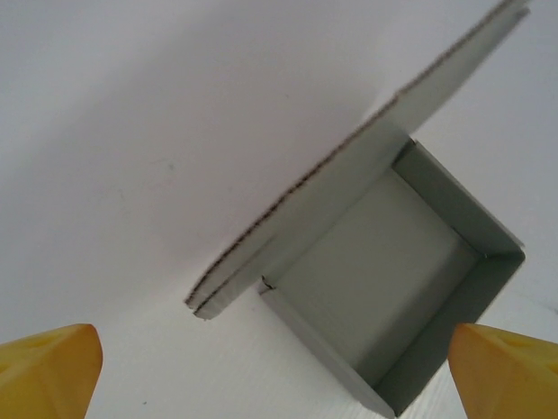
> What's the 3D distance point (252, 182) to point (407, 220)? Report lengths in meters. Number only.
0.123
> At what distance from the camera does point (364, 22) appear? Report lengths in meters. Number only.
0.315
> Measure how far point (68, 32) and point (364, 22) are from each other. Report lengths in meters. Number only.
0.245
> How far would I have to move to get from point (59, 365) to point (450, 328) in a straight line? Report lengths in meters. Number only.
0.233
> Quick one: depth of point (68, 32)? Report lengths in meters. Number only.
0.266
